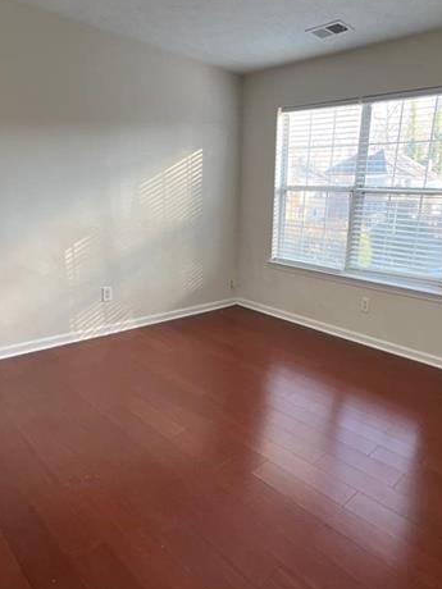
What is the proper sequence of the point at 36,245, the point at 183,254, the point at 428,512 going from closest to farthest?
the point at 428,512 → the point at 36,245 → the point at 183,254

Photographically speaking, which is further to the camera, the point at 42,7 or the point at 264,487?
the point at 42,7

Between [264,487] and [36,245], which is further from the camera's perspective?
[36,245]

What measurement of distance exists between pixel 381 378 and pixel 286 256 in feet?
5.68

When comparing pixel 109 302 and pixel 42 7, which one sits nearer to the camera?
pixel 42 7

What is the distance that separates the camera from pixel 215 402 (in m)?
2.52

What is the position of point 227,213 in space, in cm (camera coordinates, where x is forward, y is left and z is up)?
(440, -9, 86)

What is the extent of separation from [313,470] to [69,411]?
143 cm

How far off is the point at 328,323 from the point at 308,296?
1.11ft

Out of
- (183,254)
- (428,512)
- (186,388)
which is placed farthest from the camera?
(183,254)

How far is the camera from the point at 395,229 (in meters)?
3.23

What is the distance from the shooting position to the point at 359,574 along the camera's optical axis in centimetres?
135

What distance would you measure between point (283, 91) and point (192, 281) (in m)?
2.02

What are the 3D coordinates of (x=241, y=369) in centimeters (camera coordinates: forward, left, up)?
(299, -17, -56)

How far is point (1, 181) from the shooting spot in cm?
302

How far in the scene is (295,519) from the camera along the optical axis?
1.60m

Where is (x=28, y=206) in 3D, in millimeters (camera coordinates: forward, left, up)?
(3152, 1376, 629)

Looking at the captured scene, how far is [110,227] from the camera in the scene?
3569 mm

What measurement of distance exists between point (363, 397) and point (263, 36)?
108 inches

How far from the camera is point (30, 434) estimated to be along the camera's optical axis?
2221 millimetres

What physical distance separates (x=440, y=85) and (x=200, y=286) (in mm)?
2736

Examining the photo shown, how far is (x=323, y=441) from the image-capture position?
212 cm

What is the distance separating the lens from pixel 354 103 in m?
3.32
